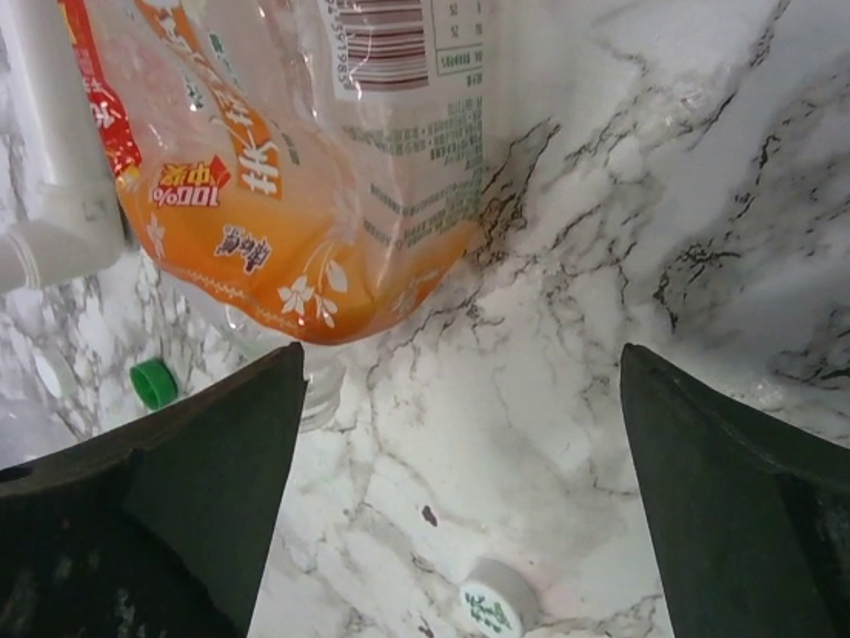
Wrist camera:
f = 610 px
how far away is the white cap at (498, 597) from the camera in this shot
(Unit: millimetres) A rough figure will do. Don't use digits.
Answer:
Two hundred twenty-two millimetres.
To grab the white cap at (498, 597), do I steer left or right?
Answer:
Right.
